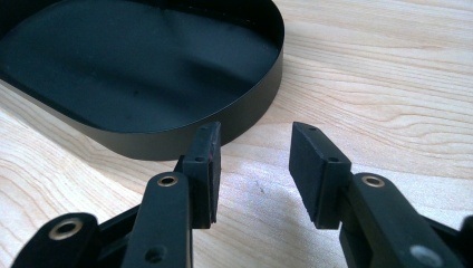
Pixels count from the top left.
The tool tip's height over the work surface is 25 mm.
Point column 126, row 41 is 0 mm above the work surface.
